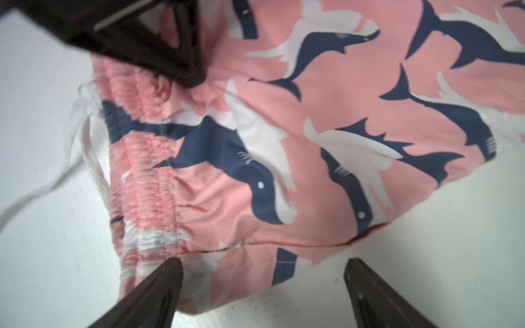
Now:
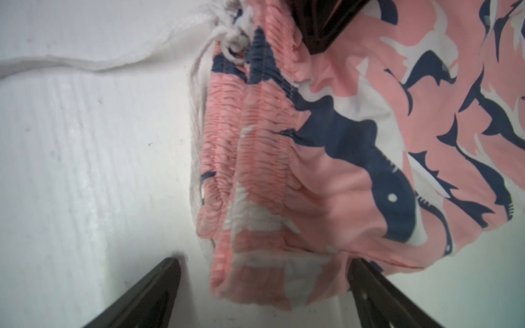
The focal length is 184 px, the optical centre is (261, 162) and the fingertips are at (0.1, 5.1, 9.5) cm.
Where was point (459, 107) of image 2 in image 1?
[405, 53]
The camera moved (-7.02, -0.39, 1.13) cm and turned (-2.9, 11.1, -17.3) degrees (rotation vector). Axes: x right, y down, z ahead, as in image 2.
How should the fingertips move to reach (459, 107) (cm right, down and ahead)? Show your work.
Match in image 1: (405, 53)
Lens distortion: small
Corrected for the turn = (405, 53) rotated by (2.9, -11.1, 17.3) degrees = (380, 94)
Parallax in x = 380 − 459 = -79 px
Pixels from centre = 380 − 261 = 119 px
Depth = (focal length × move right − pixels from centre × move ahead) ÷ parallax = (184 × (-7.02) − 119 × 1.13) ÷ (-79) = (-1291.68 − 134.47) ÷ (-79) = -1426.15 ÷ (-79) = 18.1 cm
Right of the camera ≈ 19.5 cm
Down from the camera ≈ -5.1 cm
From the fingertips = (right, down, depth) − fingertips = (19.5, -5.1, 18.1) − (0.1, 5.1, 9.5) = (19.4, -10.2, 8.6) cm
Between the fingers? no
